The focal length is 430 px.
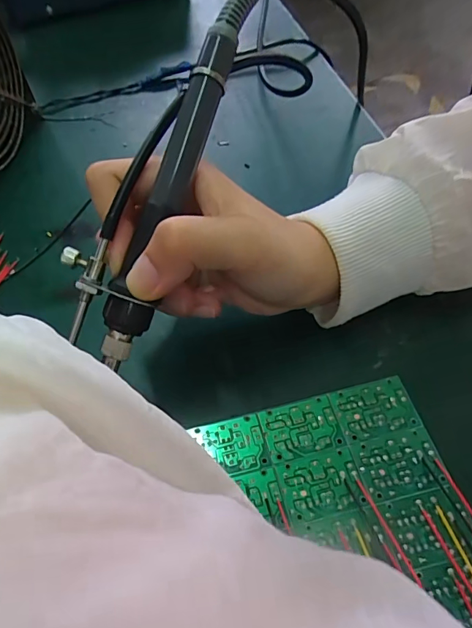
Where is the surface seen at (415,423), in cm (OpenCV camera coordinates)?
(7.9, 5.0, 19.9)

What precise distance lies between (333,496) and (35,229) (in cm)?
24.8

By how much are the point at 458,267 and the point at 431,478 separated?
100mm

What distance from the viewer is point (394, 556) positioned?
0.560 ft

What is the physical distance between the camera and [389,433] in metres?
0.197

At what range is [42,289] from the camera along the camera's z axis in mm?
260

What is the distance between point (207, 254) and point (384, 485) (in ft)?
0.404

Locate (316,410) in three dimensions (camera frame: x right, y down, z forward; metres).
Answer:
(0.036, 0.046, 0.203)

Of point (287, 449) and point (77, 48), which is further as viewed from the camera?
point (77, 48)

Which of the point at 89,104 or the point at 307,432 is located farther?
the point at 89,104

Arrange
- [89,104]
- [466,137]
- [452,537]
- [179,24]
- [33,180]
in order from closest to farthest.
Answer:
[452,537] < [466,137] < [33,180] < [89,104] < [179,24]

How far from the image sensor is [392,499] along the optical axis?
0.598 feet

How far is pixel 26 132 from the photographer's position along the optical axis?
0.336m

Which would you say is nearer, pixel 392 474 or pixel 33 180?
pixel 392 474

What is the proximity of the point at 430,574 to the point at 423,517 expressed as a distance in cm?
2.0

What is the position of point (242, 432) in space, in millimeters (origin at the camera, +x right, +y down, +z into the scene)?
(2, 55, 196)

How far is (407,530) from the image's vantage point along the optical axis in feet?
0.578

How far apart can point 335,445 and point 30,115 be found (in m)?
0.336

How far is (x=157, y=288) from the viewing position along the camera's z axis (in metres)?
0.155

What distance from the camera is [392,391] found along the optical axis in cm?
20.7

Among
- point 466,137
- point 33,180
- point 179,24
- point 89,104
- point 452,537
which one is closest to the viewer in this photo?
point 452,537

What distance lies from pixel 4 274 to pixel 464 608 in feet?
0.937

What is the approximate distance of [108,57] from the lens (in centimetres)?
50.5
